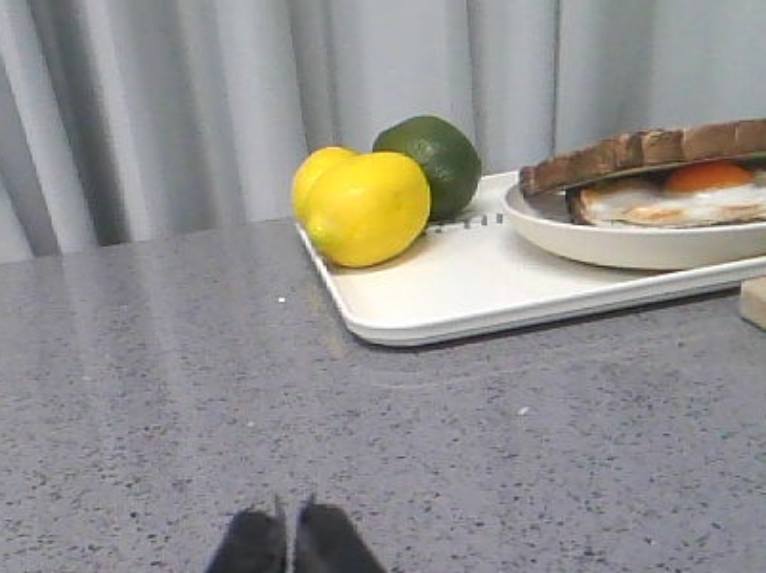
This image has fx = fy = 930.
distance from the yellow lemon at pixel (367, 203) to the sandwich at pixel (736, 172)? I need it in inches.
7.6
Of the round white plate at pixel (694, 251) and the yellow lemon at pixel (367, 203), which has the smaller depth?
round white plate
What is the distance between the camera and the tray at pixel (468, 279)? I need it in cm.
50.4
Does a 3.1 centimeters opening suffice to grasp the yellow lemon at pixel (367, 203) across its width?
Nope
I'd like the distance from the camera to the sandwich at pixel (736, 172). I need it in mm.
493
